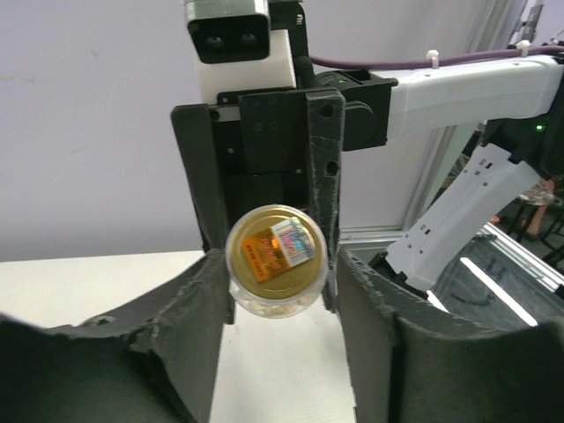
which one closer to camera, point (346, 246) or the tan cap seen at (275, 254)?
tan cap seen at (275, 254)
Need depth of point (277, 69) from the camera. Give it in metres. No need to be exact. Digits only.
0.21
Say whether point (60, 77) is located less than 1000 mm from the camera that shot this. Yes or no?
yes
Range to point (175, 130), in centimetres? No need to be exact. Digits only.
19
